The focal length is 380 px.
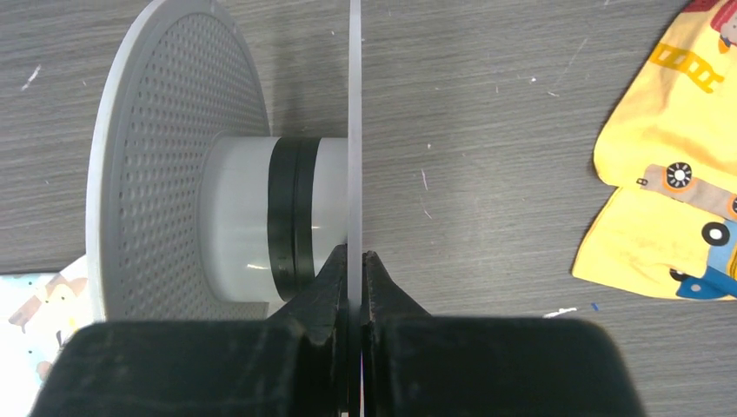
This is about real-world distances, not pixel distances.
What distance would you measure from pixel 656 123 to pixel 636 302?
0.136m

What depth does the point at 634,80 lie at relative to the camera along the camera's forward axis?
0.265m

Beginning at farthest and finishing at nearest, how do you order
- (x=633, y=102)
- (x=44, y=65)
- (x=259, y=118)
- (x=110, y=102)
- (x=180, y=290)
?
(x=44, y=65) > (x=633, y=102) > (x=259, y=118) > (x=180, y=290) > (x=110, y=102)

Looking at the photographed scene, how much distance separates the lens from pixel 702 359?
292mm

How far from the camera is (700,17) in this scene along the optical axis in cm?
24.2

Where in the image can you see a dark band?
[292,216]

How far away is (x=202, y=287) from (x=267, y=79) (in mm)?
181

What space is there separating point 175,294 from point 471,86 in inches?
9.24

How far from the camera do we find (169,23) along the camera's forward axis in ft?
0.418

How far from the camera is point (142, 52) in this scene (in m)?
0.115

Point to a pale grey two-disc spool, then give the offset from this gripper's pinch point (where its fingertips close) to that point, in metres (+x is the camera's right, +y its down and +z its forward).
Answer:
(164, 175), offset (-0.066, -0.031, -0.020)

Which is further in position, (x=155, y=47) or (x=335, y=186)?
(x=335, y=186)

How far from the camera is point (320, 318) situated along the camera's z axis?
0.081m

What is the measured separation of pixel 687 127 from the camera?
0.249 meters

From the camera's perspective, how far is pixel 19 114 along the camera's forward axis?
0.957ft

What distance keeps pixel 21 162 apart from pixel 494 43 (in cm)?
37.8

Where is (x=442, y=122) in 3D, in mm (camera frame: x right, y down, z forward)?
(58, -67, 277)

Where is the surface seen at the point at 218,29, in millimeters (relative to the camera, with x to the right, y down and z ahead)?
(-64, -80, 163)

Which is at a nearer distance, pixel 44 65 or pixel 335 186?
pixel 335 186
